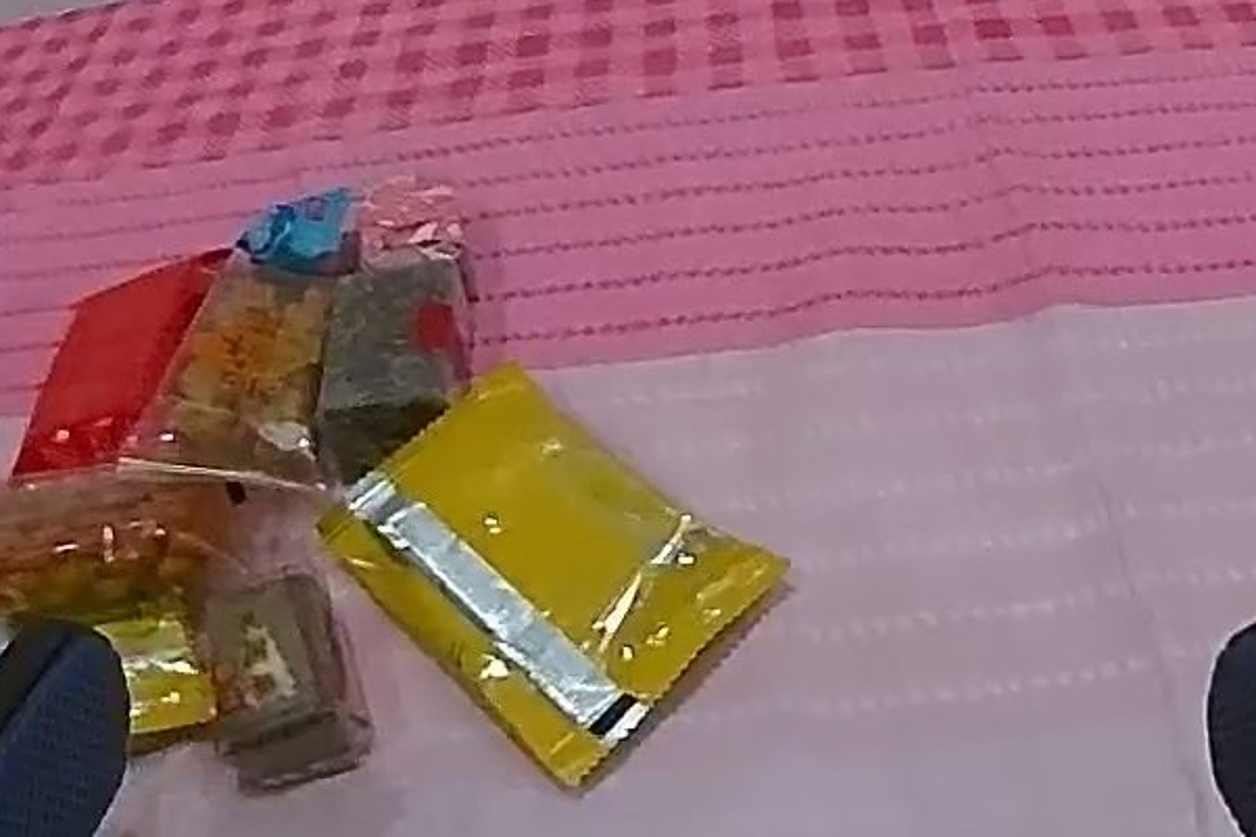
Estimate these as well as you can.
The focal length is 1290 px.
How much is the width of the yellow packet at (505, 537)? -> 6.5 centimeters.
